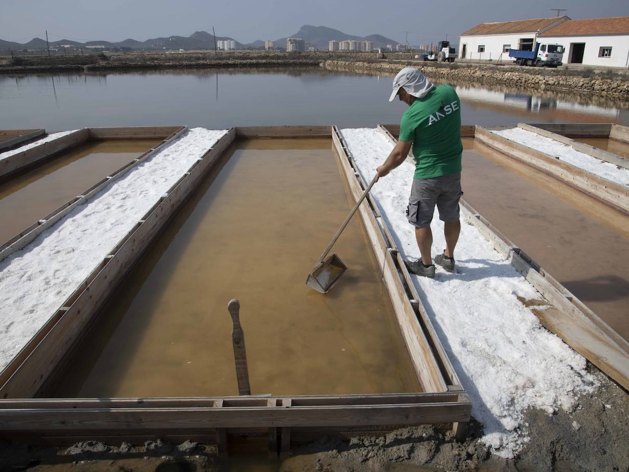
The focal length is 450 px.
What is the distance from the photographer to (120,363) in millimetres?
2606

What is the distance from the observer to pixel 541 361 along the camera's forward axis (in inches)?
90.6

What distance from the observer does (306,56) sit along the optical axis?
46367 mm

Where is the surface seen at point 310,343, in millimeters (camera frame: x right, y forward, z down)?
(-26, 2752, 663)

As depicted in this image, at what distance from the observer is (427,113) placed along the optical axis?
2588 millimetres

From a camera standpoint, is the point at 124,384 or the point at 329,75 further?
the point at 329,75

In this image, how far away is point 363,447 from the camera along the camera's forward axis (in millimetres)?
1920

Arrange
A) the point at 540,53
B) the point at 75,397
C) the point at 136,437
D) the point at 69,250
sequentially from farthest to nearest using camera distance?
1. the point at 540,53
2. the point at 69,250
3. the point at 75,397
4. the point at 136,437

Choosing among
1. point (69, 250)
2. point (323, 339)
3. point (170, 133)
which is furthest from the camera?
point (170, 133)

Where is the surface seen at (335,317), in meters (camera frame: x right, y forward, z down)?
(0.14, 3.01, 0.55)

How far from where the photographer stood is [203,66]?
103ft

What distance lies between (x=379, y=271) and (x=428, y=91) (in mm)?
1438

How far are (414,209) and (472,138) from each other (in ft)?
20.5

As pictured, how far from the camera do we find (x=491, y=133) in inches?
302

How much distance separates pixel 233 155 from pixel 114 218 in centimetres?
326

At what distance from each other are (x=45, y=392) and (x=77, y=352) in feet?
1.15

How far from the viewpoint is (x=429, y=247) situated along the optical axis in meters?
2.95

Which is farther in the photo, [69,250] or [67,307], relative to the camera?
[69,250]

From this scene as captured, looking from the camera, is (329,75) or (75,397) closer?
(75,397)

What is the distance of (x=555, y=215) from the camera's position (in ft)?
15.5

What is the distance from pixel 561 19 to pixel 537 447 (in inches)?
1330

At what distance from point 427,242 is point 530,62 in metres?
26.3

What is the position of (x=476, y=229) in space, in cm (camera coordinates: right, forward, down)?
(138, 383, -5)
